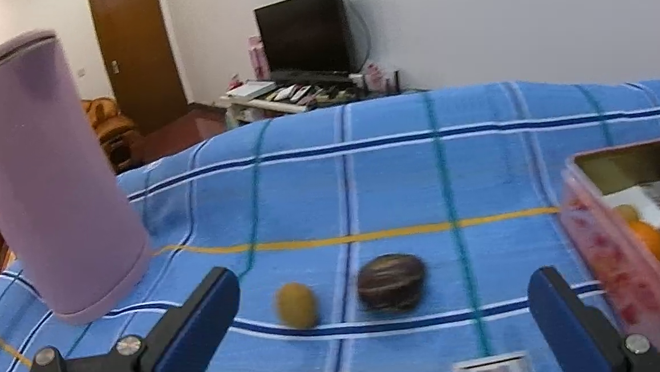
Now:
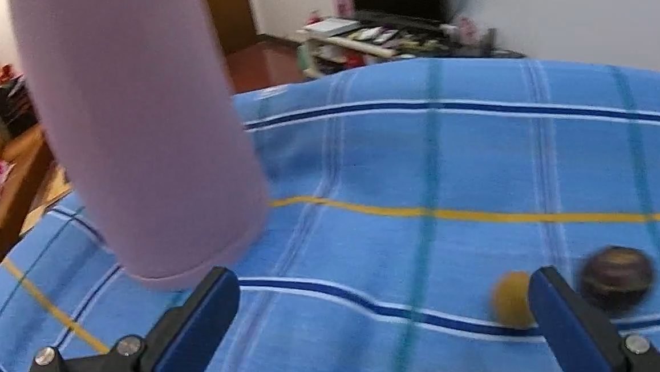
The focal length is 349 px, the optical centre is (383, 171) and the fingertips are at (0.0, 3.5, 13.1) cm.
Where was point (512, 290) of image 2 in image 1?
[291, 300]
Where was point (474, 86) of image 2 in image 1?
[291, 138]
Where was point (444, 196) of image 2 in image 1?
[264, 233]
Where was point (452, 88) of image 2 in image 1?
[271, 144]
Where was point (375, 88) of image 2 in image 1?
[217, 153]
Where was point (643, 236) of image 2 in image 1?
[444, 242]
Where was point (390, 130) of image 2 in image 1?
[227, 185]
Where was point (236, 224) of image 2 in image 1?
[121, 269]
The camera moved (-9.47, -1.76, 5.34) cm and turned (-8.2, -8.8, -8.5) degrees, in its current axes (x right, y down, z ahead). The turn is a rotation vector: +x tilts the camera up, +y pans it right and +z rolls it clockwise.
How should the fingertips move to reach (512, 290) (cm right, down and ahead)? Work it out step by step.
In image 1: (291, 300)
Lens distortion: too large to triangulate
Estimated depth ≈ 14.6 cm
Right of the camera ≈ 5.9 cm
Down from the camera ≈ 5.5 cm
Offset = (right, down, depth) − fingertips = (5.9, 5.5, 14.6) − (0.0, 3.5, 13.1) = (5.9, 2.0, 1.5) cm
Between the fingers? no
